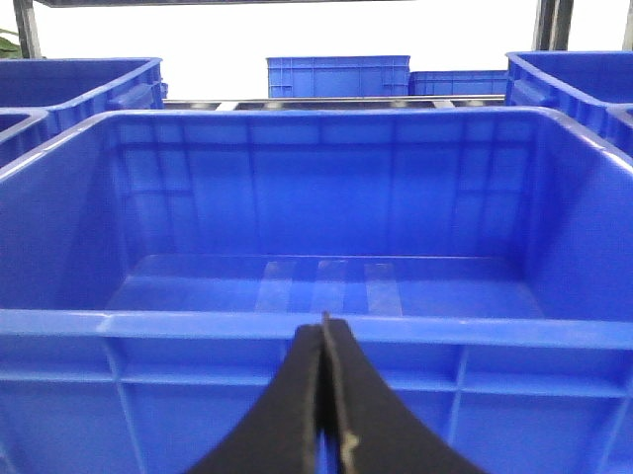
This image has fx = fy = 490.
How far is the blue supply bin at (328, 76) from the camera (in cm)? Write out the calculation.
True size ≈ 41.4 cm
Edges: (268, 77), (409, 75)
Size in the image = √((409 − 268)² + (77 − 75)²) = 141 px
Distance from the camera = focal length × true size ÷ size in the image = 490 × 41.4 ÷ 141 = 143.9 cm
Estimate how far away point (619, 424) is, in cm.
19.9
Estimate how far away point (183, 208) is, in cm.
50.9
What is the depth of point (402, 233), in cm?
50.8
